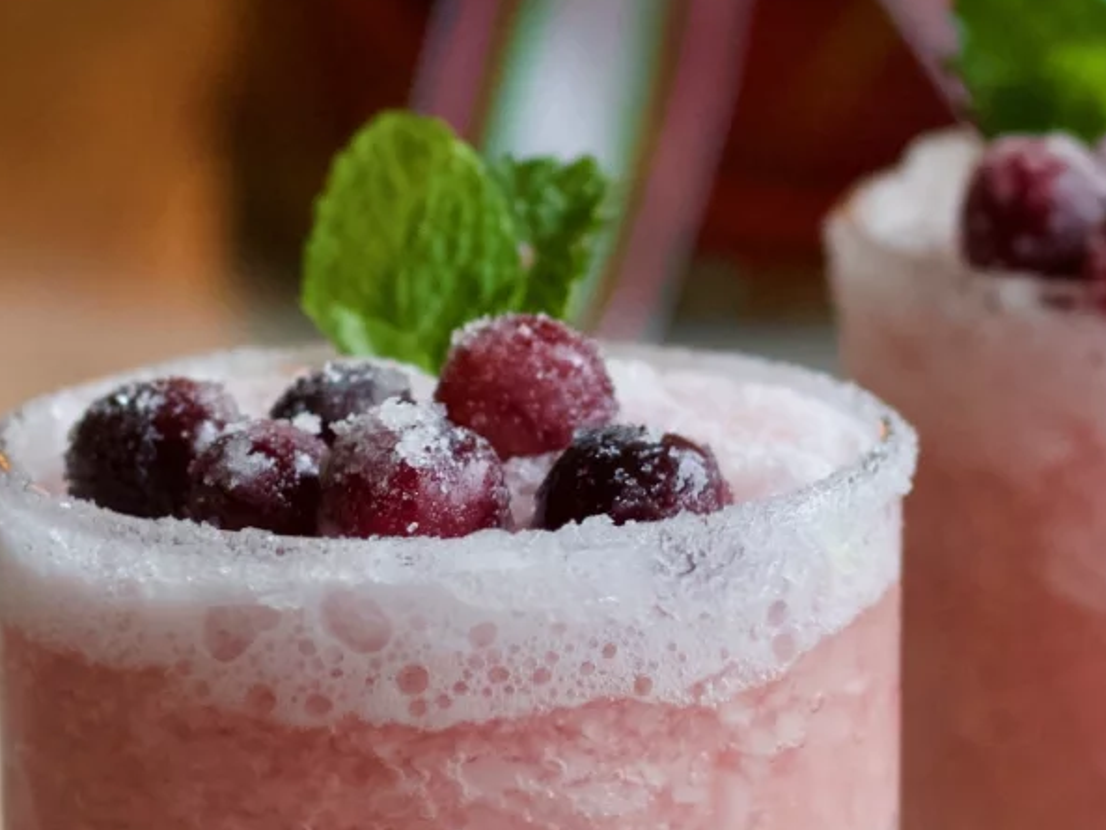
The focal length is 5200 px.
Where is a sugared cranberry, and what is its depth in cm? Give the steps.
Position in the image: (631, 478)
Endpoints: (541, 487), (722, 474)
Span in the image = √((722 - 541)² + (487 - 474)²) = 181 px
Actual span ≈ 1.6 cm
Distance from the camera = focal length · actual span / span in the image = 5200 · 1.6 / 181 = 46.0 cm
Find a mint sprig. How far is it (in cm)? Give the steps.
Position in the image: (441, 237)
Endpoints: (303, 267), (605, 204)
Span in the image = √((605 - 303)² + (267 - 204)²) = 309 px
Actual span ≈ 3.0 cm
Distance from the camera = focal length · actual span / span in the image = 5200 · 3.0 / 309 = 50.5 cm
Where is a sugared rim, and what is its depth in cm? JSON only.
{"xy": [420, 553], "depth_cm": 43.9}
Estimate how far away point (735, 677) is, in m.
0.452
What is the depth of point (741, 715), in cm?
45.4
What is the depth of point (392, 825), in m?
0.444
